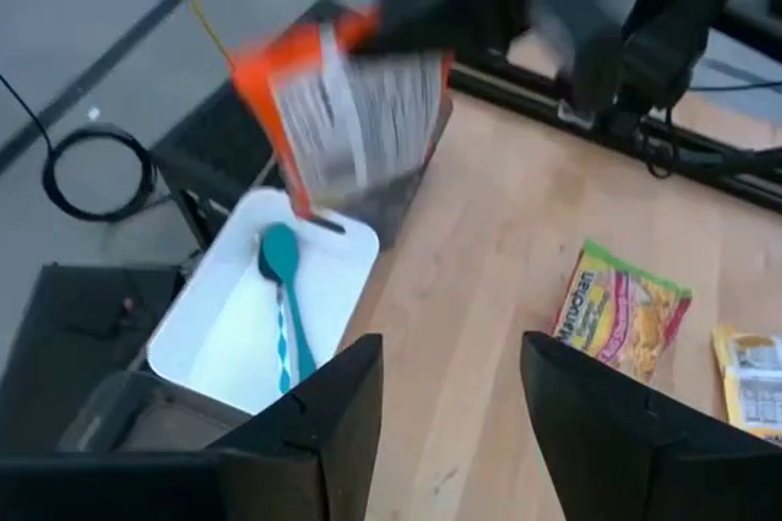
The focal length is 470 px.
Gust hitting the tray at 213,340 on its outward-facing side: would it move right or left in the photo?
right
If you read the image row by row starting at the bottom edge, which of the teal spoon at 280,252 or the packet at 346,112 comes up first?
the teal spoon
